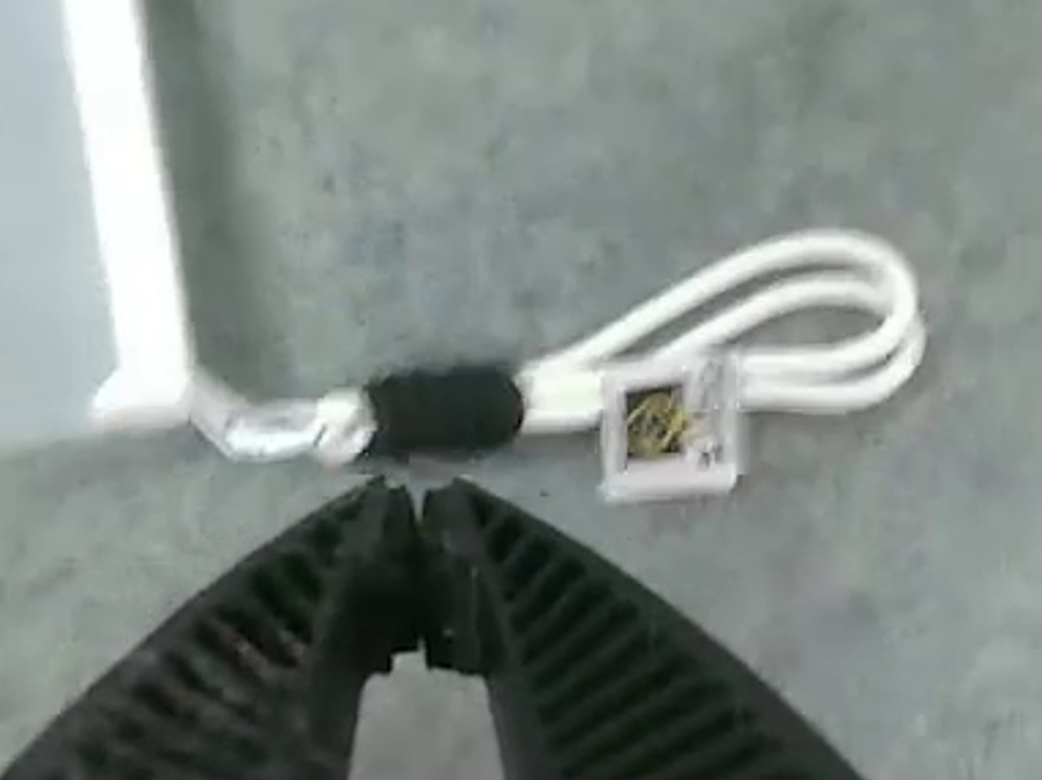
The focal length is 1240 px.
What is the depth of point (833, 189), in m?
0.27
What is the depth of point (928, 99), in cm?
27.5
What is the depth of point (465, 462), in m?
0.25
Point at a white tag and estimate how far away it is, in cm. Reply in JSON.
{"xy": [669, 413], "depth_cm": 25.3}
